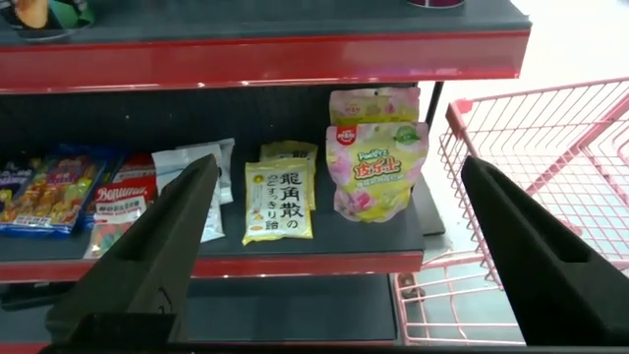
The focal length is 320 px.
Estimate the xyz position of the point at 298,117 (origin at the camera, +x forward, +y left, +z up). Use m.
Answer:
(0.711, 0.032, 0.133)

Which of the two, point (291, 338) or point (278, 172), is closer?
point (278, 172)

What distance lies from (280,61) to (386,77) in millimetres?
94

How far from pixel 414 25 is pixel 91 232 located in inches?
26.62

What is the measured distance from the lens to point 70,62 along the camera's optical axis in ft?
0.947

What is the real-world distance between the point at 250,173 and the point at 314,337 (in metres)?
0.485

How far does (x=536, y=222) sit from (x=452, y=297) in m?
1.000

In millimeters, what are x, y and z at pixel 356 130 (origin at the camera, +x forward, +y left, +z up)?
(535, -71, 79)

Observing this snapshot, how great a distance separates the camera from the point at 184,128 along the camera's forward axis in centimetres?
73.4

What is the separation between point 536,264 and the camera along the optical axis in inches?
3.18

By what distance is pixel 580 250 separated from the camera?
80mm

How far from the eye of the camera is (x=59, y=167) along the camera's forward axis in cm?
70.8

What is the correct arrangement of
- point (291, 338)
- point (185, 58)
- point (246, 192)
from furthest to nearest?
1. point (291, 338)
2. point (246, 192)
3. point (185, 58)

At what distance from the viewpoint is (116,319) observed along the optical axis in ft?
0.204

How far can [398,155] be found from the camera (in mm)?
537

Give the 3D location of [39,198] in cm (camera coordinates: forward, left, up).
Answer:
(66.2, 55.5, -3.9)

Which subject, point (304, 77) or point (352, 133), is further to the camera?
point (352, 133)

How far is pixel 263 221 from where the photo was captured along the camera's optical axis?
0.614m

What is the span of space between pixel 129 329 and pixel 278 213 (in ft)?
1.851

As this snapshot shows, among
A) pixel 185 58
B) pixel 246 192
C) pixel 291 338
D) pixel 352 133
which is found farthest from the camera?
pixel 291 338

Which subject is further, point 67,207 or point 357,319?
point 357,319

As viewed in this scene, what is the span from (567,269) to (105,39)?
0.351 m

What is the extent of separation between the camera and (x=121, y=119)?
71.4cm
